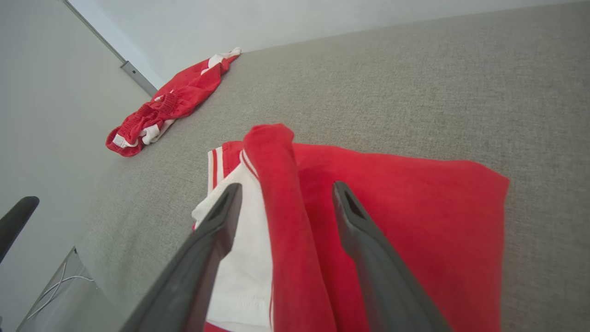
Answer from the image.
Relative to the camera, the point at (x=529, y=294) sits at a depth of 4 in.
The range from the camera to the point at (x=400, y=103) is 8 in.
In camera coordinates, the point at (x=200, y=68) has a depth of 18 in.
The scene depth at the point at (x=520, y=117) is 6 in.
Between the point at (x=39, y=118) and the point at (x=172, y=143), the lens is nearest to the point at (x=172, y=143).
The point at (x=193, y=180) appears at a camera distance of 10 in.
